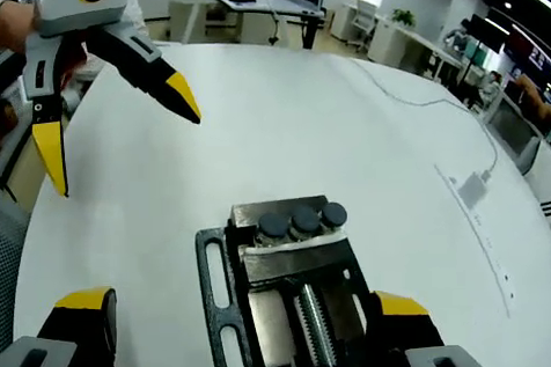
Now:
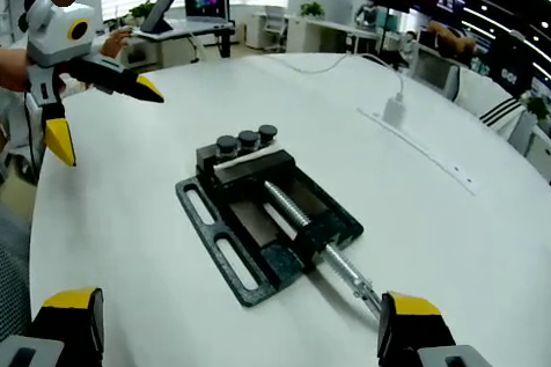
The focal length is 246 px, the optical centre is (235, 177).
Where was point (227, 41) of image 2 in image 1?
[313, 28]
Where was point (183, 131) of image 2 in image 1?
[232, 144]
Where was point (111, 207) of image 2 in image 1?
[117, 233]
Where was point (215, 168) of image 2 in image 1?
[248, 251]
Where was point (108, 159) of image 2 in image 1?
[133, 157]
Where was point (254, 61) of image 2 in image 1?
[336, 63]
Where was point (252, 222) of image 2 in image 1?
[268, 333]
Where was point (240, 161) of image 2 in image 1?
[284, 249]
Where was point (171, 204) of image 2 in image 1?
[186, 256]
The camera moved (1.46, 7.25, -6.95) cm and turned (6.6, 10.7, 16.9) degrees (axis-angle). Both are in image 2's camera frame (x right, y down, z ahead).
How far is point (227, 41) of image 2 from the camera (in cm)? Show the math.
Match in image 1: (313, 28)
Lens distortion: too large to triangulate
Depth by eye ≈ 86.2 cm
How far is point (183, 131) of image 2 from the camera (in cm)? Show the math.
Match in image 1: (232, 144)
Lens distortion: small
With the camera's turn undone = (232, 144) rotated by (-6.6, -10.7, -16.9) degrees = (181, 181)
Shift in y = 181 - 131 = 50 px
Pixels from centre = 181 - 177 = 4 px
Depth = (focal length · move down - pixels from centre · move ahead) / shift = (246 · 7.25 - 4 · (-6.95)) / 50 = (1783.5 - (-27.8)) / 50 = 1811.3 / 50 = 36.2 cm
